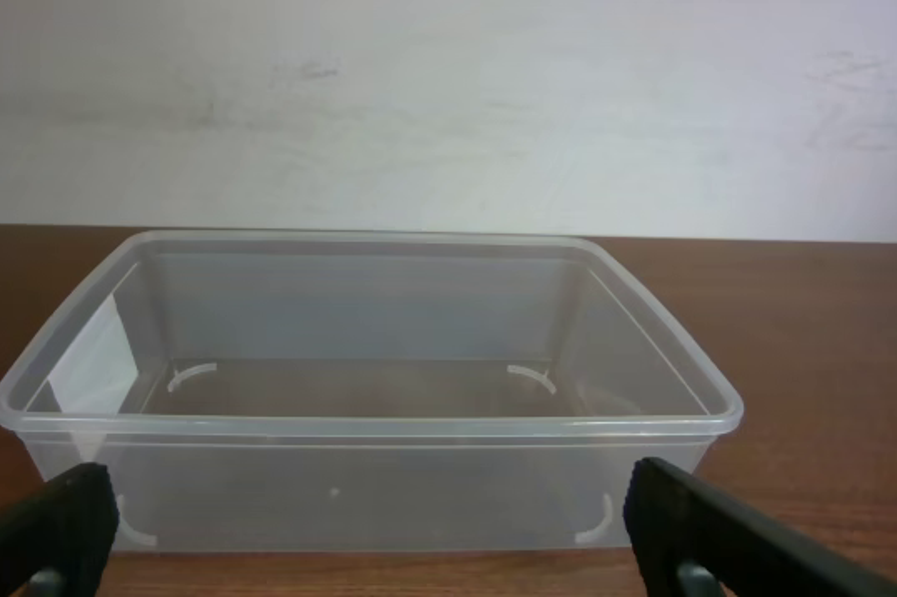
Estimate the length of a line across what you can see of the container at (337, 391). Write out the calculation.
True span ≈ 19.5 cm
Edge pixels: (367, 234), (367, 549)
Span in pixels = 549 - 234 = 315 px
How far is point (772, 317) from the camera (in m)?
0.496
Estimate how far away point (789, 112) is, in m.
0.583
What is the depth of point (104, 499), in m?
0.092
